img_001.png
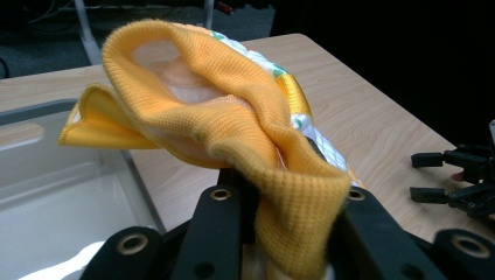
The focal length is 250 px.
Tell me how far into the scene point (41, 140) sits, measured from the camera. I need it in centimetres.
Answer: That's 23.6 centimetres.
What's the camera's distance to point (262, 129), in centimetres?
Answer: Somewhere near 8.4 centimetres.
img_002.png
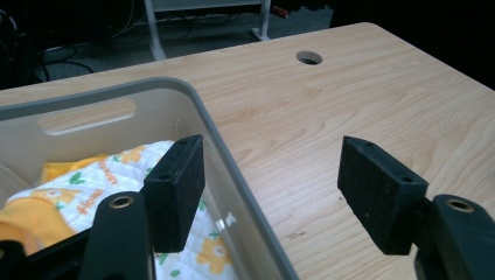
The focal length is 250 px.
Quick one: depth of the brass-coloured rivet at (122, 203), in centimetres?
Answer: Estimated at 6.8 centimetres.
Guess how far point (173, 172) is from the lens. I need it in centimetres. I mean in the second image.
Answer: Approximately 7.4 centimetres.
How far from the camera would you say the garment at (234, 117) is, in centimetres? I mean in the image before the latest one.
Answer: Approximately 8.1 centimetres.
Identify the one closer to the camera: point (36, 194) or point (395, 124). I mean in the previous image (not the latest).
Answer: Point (36, 194), I think.
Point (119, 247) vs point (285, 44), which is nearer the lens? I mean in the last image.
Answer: Point (119, 247) is nearer.
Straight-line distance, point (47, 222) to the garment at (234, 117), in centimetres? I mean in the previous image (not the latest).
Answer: approx 25.7 centimetres
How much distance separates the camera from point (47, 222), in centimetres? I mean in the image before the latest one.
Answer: About 23.8 centimetres from the camera.
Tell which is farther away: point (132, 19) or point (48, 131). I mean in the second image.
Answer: My answer is point (132, 19).
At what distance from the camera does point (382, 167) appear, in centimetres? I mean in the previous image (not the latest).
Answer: Roughly 39.1 centimetres.
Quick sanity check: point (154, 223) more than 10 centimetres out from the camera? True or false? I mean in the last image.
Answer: false
